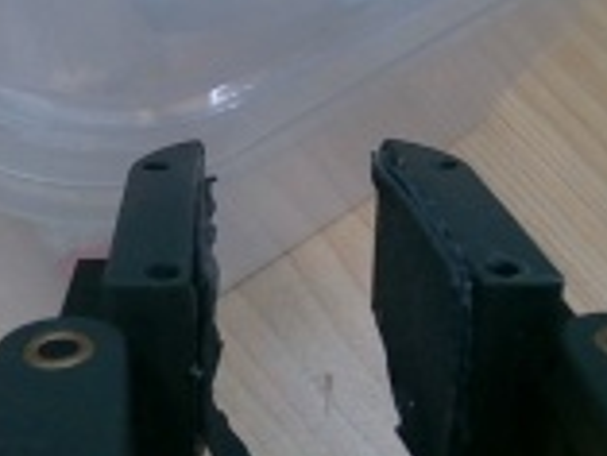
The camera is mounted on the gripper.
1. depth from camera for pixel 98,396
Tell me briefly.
The depth is 6.5 centimeters.
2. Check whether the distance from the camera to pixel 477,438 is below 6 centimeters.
No.
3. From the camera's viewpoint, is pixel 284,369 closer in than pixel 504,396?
No.
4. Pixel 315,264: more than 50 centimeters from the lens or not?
No.
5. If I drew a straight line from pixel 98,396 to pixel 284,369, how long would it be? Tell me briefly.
Roughly 14.8 centimeters in a straight line.
